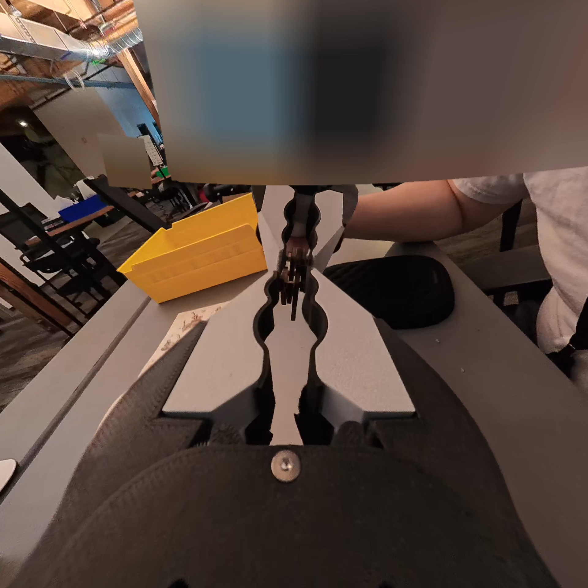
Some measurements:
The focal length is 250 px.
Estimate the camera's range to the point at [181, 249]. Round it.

45 cm

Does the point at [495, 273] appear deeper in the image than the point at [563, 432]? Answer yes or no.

yes

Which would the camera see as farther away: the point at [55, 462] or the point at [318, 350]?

the point at [55, 462]

